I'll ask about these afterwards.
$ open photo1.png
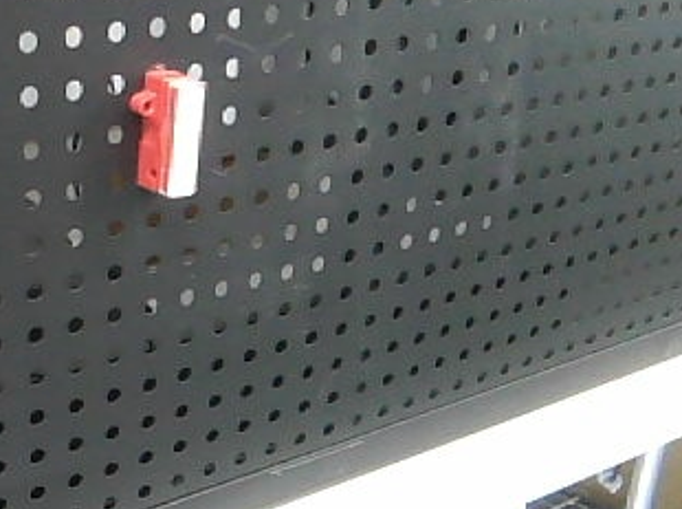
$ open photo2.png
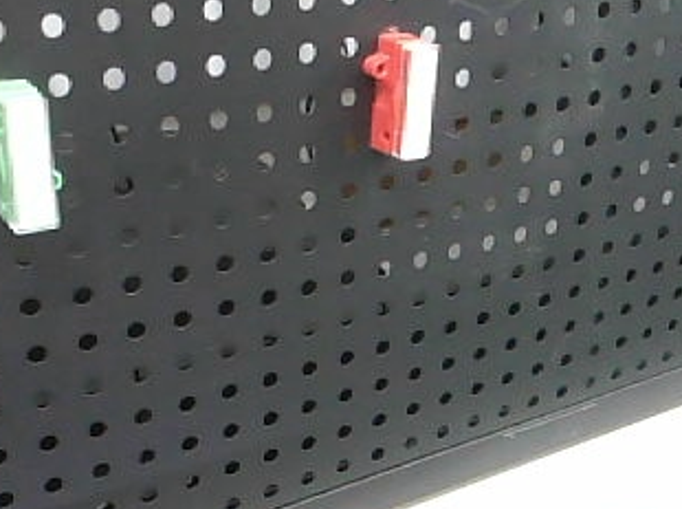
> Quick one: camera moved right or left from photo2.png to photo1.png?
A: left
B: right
B
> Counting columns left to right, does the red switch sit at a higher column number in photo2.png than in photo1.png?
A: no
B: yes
B
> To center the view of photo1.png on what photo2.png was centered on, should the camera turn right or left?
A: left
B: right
A
